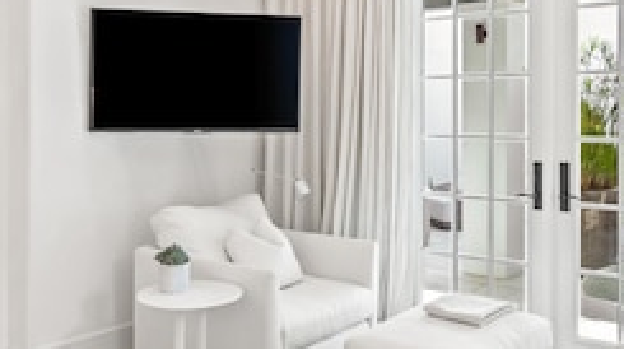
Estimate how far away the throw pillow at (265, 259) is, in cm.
367.5
